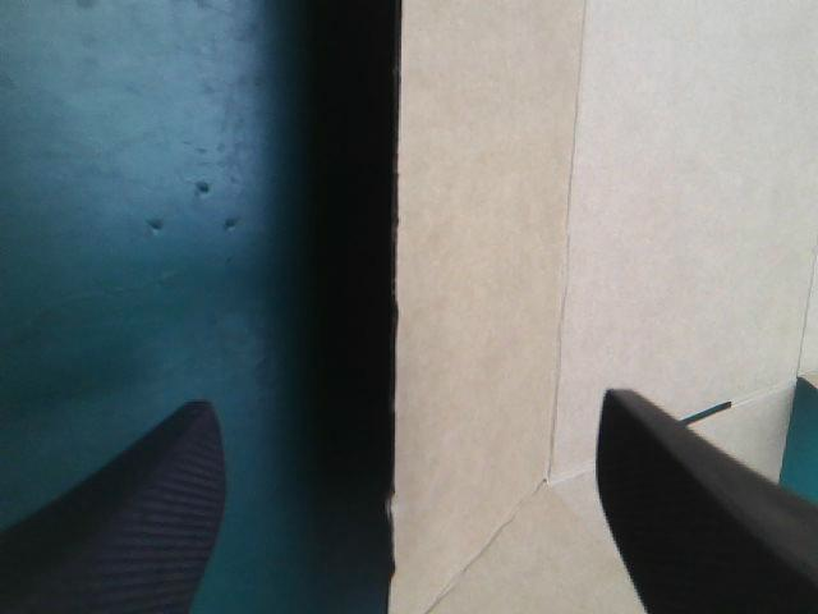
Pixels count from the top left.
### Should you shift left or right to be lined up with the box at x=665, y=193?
right

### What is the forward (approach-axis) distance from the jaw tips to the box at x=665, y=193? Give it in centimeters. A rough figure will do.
14cm

